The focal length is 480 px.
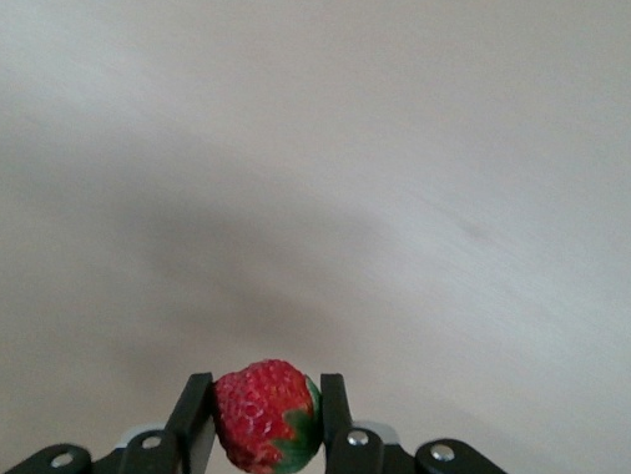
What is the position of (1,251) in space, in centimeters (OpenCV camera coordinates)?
(-17.5, 0.8, 26.1)

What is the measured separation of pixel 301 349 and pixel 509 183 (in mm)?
137

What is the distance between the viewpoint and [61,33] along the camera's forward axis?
258 millimetres

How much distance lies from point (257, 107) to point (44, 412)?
20.4 centimetres

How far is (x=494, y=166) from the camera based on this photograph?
0.818 ft

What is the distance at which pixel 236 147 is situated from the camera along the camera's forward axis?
0.255m

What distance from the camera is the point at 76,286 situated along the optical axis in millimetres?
260

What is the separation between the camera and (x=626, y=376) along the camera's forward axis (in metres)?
0.248

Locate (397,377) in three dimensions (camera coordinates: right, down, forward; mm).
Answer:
(42, 73, 253)

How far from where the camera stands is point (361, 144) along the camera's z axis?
0.252 meters

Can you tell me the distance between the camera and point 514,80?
24.8cm

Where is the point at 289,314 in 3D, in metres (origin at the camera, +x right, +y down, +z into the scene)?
(-0.014, 0.041, 0.255)

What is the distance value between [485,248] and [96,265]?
0.207 m

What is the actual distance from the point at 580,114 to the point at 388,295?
13.4 centimetres

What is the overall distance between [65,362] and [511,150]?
26.4 centimetres

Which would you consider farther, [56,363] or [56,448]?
[56,363]

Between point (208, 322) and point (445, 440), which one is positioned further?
point (208, 322)

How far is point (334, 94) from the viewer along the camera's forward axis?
0.827ft

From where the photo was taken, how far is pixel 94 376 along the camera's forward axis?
0.260m

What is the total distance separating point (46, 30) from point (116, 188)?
0.098 metres
